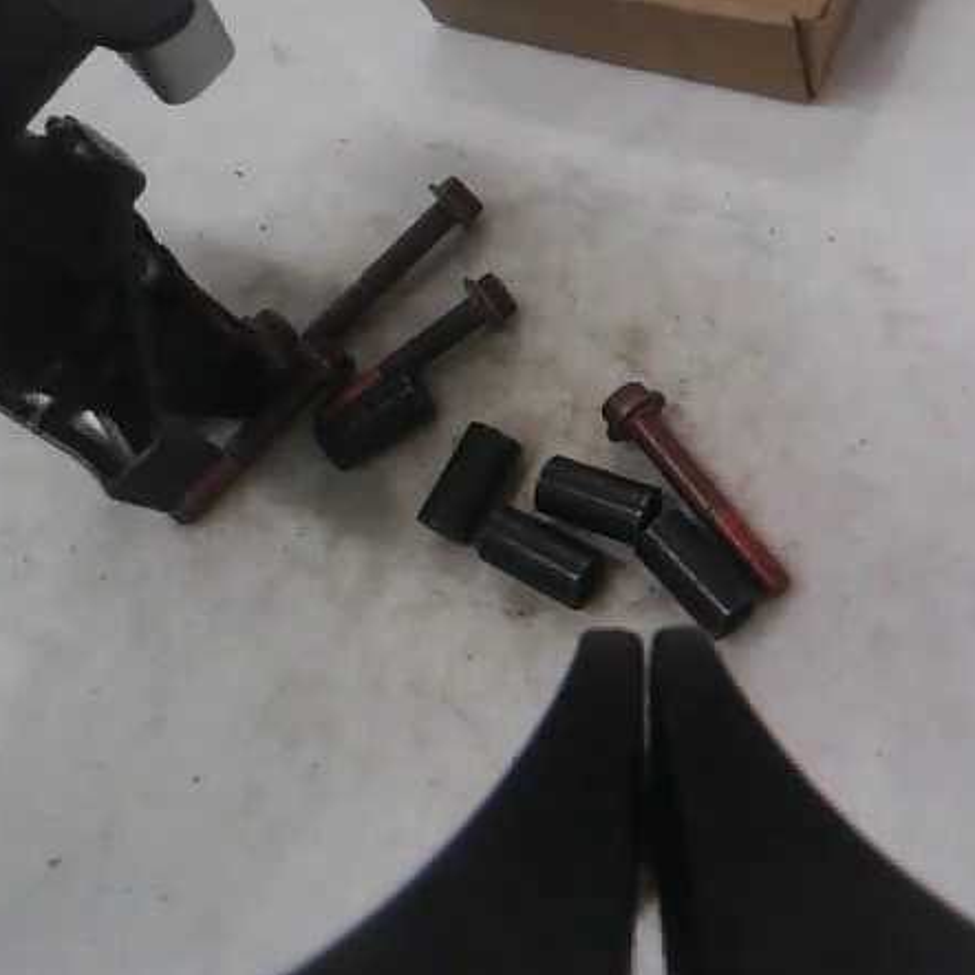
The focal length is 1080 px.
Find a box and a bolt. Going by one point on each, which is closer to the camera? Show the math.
Box: pixel (669, 25), depth ≈ 34.4 cm
Bolt: pixel (695, 488), depth ≈ 30.4 cm
Comparison: 30.4 < 34.4
Closer to the camera: bolt
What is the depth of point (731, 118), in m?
0.361
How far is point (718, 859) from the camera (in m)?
0.075
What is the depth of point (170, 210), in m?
0.400
